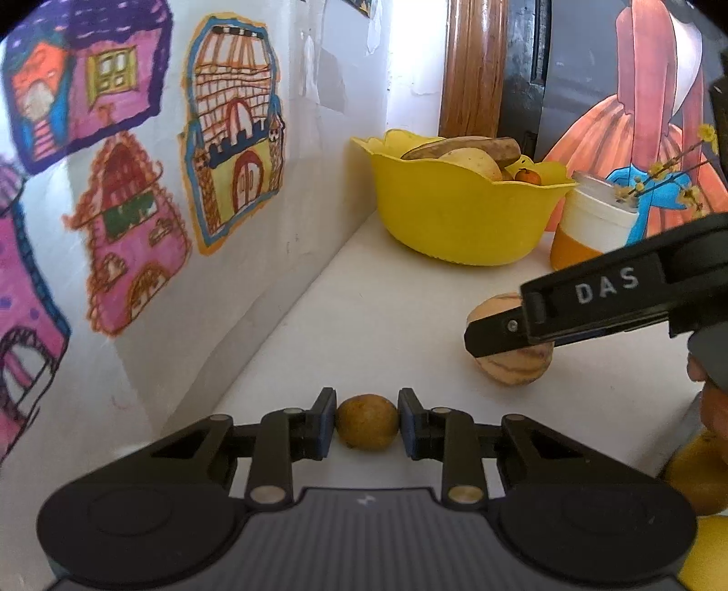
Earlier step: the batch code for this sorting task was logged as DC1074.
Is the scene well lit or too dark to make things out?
The scene is well lit, and things are easy to make out.
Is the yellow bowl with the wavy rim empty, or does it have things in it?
The yellow bowl has several things in it.
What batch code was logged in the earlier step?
The batch code logged was DC1074.
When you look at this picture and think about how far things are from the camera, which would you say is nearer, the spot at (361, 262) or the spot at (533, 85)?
The spot at (361, 262).
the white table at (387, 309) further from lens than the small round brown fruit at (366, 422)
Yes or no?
Yes.
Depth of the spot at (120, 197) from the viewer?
7.7 cm.
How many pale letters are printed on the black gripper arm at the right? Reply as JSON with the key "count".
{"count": 3}
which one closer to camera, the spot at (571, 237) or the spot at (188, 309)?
The spot at (188, 309).
